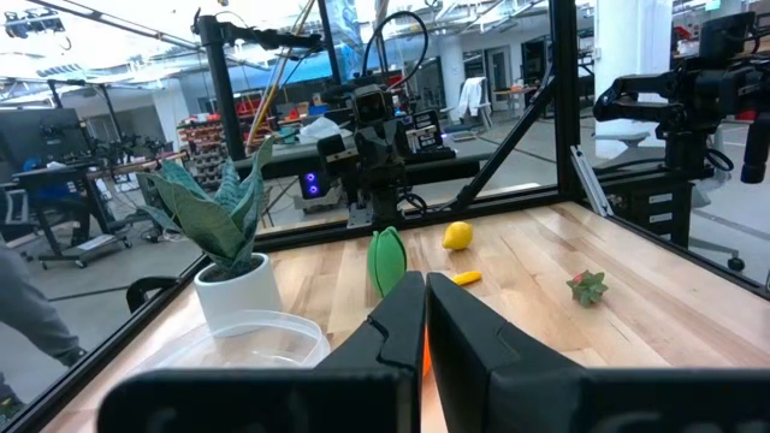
- the green toy vegetable @ (586,284) camera depth (cm): 42.2
- the green toy vegetable @ (586,284) sideways distance from gripper (cm): right 20.4
